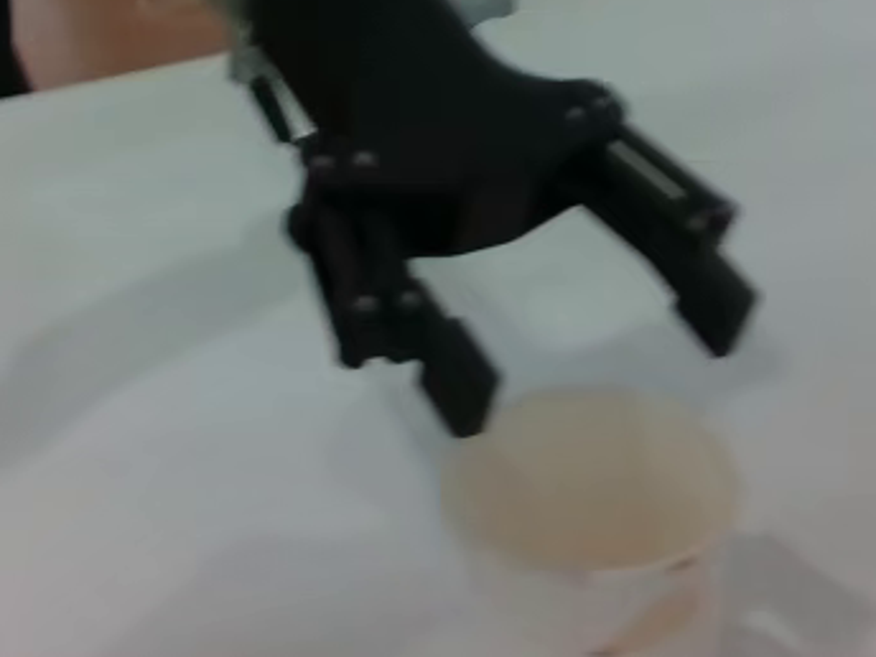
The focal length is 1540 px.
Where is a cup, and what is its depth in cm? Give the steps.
Pixel: (594, 502)
Opposite edges: (469, 561), (721, 561)
Size in the image = 721 - 469 = 252 px
Physical size ≈ 5.9 cm
Depth = focal length · physical size / size in the image = 1540 · 5.9 / 252 = 36.1 cm
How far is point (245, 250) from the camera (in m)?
0.66
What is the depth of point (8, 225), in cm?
70.3
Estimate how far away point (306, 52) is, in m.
0.40
